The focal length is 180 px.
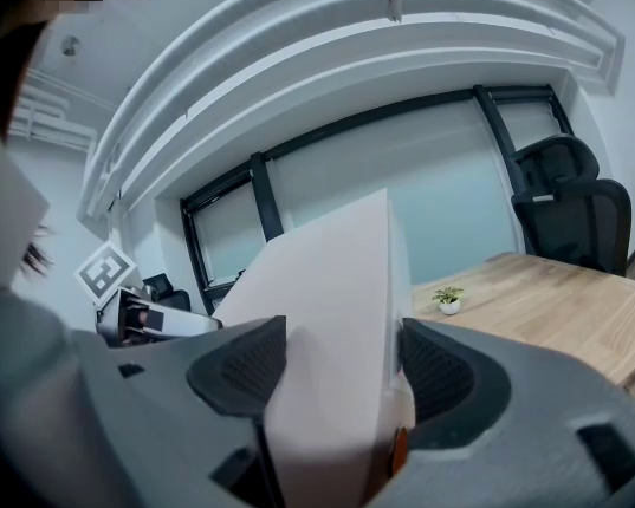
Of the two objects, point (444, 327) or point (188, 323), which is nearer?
point (444, 327)

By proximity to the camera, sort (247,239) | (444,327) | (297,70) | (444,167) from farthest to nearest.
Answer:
(247,239), (444,167), (297,70), (444,327)

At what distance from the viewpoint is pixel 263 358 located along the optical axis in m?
0.080

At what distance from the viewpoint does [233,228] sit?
4.488 feet

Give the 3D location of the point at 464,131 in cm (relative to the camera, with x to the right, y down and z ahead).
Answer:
(93.8, -78.0, 75.2)

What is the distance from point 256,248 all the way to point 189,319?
1243 mm

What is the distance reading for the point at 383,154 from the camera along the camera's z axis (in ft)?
3.151

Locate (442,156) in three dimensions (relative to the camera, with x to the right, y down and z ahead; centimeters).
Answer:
(77.5, -60.0, 83.9)

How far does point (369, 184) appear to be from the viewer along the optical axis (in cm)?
102.5

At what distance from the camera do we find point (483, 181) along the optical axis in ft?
2.541

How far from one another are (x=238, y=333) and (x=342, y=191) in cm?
111.8

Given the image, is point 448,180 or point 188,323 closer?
point 188,323

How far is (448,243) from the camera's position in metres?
0.920

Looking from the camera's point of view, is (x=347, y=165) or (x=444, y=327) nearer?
(x=444, y=327)

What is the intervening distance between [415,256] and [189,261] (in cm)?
181.0

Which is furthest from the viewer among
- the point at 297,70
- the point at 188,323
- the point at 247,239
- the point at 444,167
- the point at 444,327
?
the point at 247,239

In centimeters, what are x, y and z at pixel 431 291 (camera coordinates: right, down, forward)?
(43.5, 15.6, 60.7)

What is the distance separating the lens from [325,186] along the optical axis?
1.115 m

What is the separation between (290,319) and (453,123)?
1.412m

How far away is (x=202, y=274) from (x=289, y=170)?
1.169 m

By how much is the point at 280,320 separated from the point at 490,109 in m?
1.502

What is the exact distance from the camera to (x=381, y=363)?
2.73 inches

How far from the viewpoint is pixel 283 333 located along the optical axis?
0.101 m
